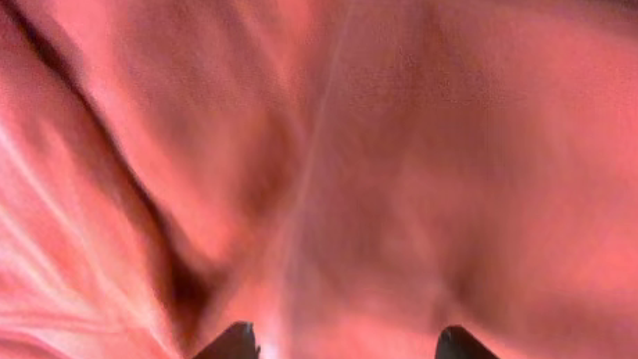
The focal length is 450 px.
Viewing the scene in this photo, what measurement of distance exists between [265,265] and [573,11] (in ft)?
0.32

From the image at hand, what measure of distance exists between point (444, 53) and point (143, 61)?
75mm

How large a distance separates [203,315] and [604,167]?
11.2 cm

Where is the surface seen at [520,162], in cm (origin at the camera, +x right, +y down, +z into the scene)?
(4.8, -0.4, 10.3)

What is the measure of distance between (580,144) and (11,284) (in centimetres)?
17.2

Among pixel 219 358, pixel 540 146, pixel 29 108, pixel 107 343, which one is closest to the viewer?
pixel 219 358

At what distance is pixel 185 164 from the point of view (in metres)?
0.12

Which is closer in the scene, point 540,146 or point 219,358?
point 219,358

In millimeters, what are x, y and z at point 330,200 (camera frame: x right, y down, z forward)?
(3, 5, 116)

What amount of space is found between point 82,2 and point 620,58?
5.09 inches

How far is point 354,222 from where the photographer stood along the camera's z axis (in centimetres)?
11.6

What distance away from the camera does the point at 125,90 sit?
0.12 metres

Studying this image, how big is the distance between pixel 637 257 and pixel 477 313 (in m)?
0.04

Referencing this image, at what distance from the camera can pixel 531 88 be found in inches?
3.94

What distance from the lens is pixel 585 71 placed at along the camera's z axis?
0.316 ft

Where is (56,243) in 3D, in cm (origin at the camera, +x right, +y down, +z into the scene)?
(-7.7, 1.9, 13.6)

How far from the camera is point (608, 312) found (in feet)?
0.34

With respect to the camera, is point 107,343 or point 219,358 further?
point 107,343

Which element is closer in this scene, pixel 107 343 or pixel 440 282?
pixel 440 282

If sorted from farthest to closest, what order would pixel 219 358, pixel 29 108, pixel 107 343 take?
pixel 107 343 > pixel 29 108 > pixel 219 358

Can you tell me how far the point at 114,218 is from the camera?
126 mm

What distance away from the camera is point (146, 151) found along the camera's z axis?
0.12 metres

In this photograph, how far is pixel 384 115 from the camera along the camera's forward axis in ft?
0.36
